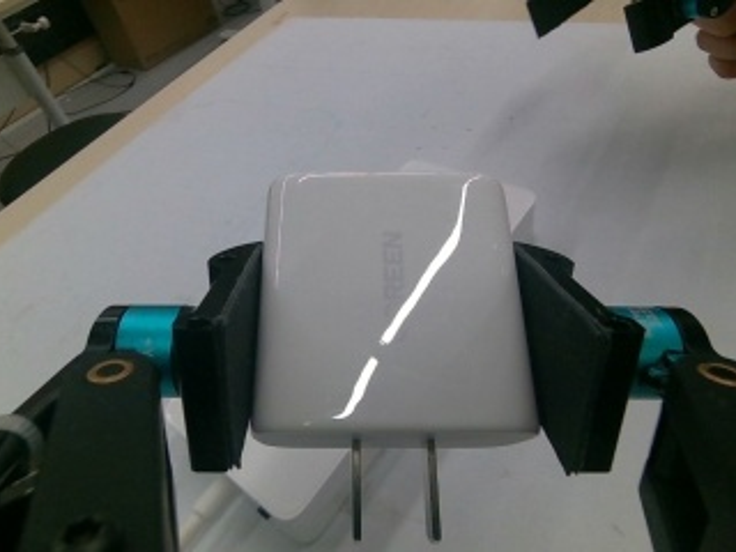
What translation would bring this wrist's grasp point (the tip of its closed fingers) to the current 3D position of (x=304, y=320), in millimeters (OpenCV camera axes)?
(-15, 1, -22)

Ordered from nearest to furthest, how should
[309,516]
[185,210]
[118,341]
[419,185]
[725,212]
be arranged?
[118,341], [419,185], [309,516], [725,212], [185,210]

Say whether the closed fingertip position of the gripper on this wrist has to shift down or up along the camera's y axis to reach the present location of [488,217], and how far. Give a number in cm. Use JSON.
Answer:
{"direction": "up", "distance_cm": 1.9}

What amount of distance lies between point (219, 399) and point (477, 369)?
4.4 centimetres

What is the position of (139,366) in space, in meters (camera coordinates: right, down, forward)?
(-0.033, 0.013, 0.070)

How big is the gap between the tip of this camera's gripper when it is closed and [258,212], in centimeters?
27.2

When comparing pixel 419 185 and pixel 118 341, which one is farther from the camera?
pixel 419 185

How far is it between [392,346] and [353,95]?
414mm

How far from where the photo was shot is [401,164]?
1.239 feet

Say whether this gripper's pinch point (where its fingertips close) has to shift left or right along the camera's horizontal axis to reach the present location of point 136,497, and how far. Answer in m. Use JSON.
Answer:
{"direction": "left", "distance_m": 0.027}

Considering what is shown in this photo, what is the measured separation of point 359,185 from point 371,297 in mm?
25

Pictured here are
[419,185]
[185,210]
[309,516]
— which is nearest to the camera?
[419,185]

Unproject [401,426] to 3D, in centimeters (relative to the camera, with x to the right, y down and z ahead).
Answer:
(0.5, 2.5, 8.4)

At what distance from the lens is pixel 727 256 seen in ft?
0.902

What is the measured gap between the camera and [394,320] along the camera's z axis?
9.2 centimetres

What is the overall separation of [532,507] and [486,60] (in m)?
0.392

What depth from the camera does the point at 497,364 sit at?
0.292ft

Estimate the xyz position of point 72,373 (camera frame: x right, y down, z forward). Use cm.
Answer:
(-4.1, 1.4, 6.7)

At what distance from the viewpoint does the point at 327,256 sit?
3.82 inches

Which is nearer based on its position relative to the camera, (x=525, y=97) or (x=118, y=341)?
(x=118, y=341)

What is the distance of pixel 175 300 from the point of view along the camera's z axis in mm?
319

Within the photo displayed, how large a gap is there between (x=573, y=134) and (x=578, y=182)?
5.6 centimetres

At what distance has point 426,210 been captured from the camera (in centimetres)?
10.1

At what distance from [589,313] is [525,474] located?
0.163m

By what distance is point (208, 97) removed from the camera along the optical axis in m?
0.513

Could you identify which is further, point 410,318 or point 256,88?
point 256,88

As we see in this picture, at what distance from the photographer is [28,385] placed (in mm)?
290
